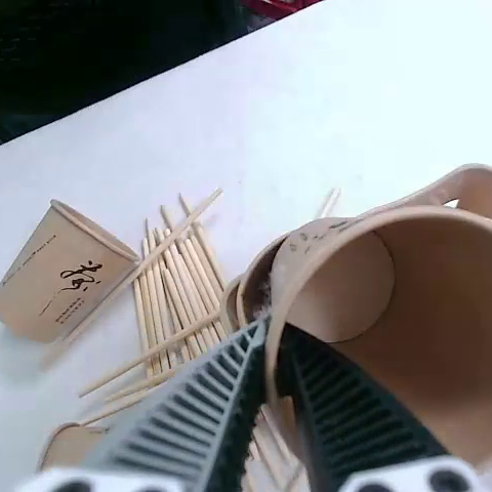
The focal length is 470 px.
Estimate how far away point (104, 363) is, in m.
0.340
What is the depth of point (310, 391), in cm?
10.1
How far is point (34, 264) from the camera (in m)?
0.304
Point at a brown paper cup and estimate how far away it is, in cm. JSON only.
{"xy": [71, 261], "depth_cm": 31.0}
